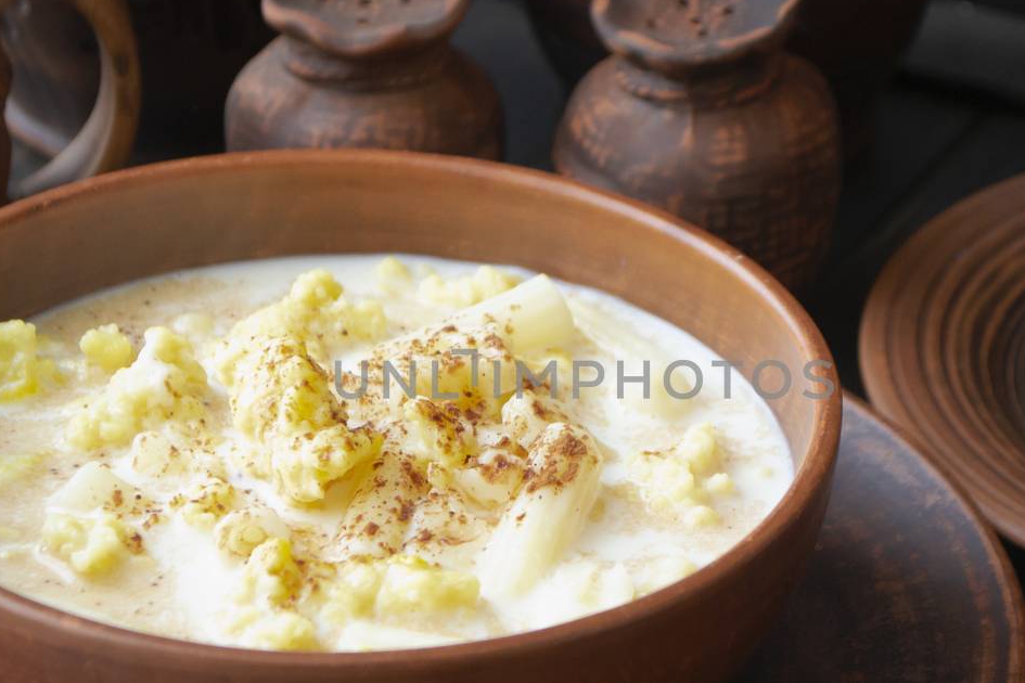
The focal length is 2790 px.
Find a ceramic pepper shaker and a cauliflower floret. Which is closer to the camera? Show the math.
Ceramic pepper shaker: pixel (713, 114), depth ≈ 58.7 cm
Cauliflower floret: pixel (303, 324), depth ≈ 51.0 cm
Depths: 51.0 < 58.7
Closer to the camera: cauliflower floret
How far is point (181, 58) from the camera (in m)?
0.65
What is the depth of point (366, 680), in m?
0.41
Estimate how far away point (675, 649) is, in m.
0.43
